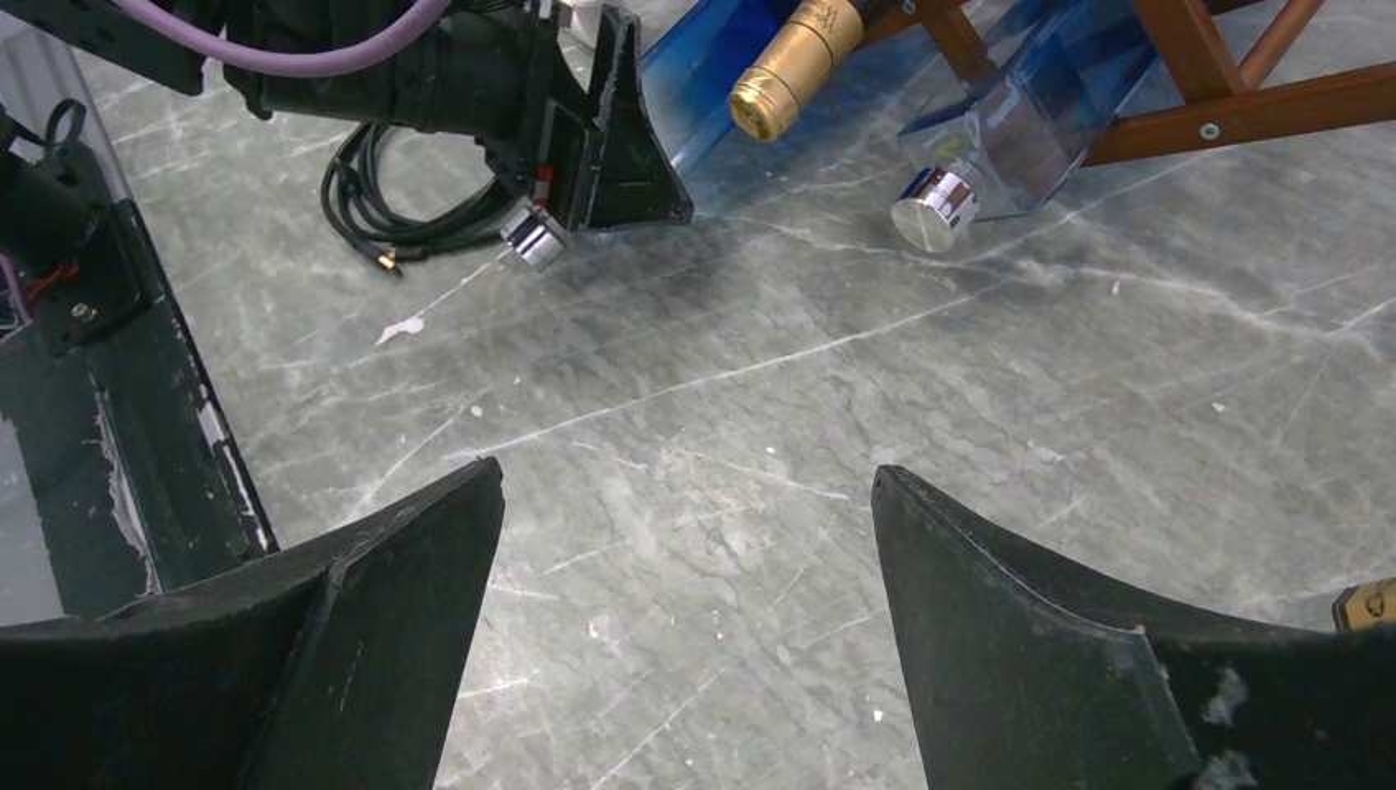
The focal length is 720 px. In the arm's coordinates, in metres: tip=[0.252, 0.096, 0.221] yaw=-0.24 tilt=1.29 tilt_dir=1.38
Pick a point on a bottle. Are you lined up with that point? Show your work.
Bottle: pixel (782, 81)
Going straight down, the gripper lands at: (775, 610)
Offset right in the image ≈ 0.022 m
Offset up in the image ≈ 0.197 m
Image right, in the arm's axes = (cos(yaw), sin(yaw)) = (cos(-0.24), sin(-0.24)) = (0.971, -0.238)
Image up, in the arm's axes = (-sin(yaw), cos(yaw)) = (0.238, 0.971)
Move = offset right · image right + offset up · image up = 0.022 · (0.971, -0.238) + 0.197 · (0.238, 0.971) = (0.068, 0.186) m
Goal = tip + move = (0.252, 0.096) + (0.068, 0.186) = (0.320, 0.282) m
Length of the move = √(0.068² + 0.186²) = 0.198 m
Lined up (within 0.02 m)? 0.198 ≥ 0.02, so no
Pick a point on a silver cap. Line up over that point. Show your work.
Silver cap: pixel (937, 206)
Going straight down, the gripper lands at: (775, 610)
Offset right in the image ≈ 0.086 m
Offset up in the image ≈ 0.162 m
Image right, in the arm's axes = (cos(yaw), sin(yaw)) = (cos(-0.24), sin(-0.24)) = (0.971, -0.238)
Image up, in the arm's axes = (-sin(yaw), cos(yaw)) = (0.238, 0.971)
Move = offset right · image right + offset up · image up = 0.086 · (0.971, -0.238) + 0.162 · (0.238, 0.971) = (0.122, 0.137) m
Goal = tip + move = (0.252, 0.096) + (0.122, 0.137) = (0.374, 0.233) m
Length of the move = √(0.122² + 0.137²) = 0.183 m
Lined up to begin with (within 0.02 m)? 0.183 ≥ 0.02, so no
